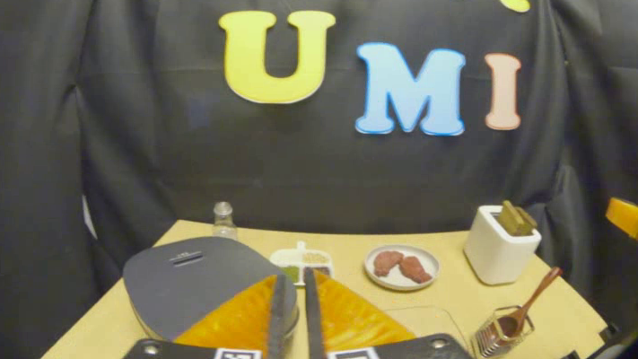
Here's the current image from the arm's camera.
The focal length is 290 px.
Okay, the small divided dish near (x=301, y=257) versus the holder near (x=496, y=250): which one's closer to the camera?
The holder.
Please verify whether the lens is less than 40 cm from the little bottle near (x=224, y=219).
No.
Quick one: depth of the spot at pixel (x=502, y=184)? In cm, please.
97.7 cm.
